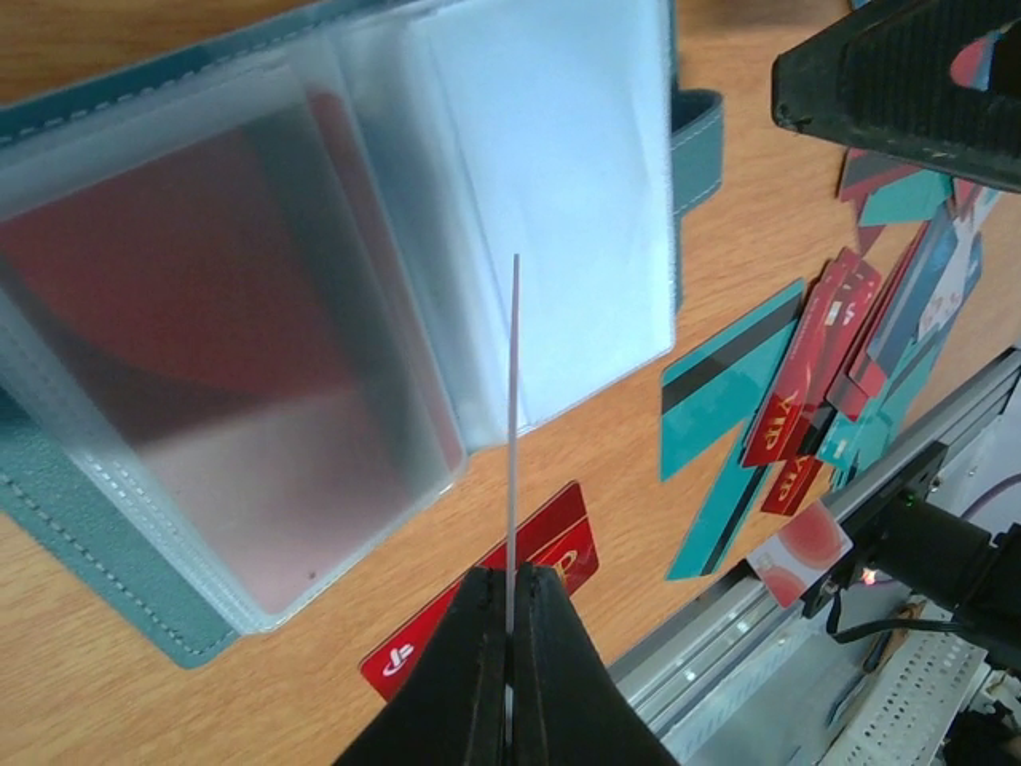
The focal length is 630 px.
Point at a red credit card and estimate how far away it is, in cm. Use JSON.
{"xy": [777, 415], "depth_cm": 27.7}
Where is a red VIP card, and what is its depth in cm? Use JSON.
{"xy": [554, 538], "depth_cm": 20.6}
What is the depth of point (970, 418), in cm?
56.4
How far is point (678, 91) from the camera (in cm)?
15.5
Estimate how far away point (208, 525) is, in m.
0.110
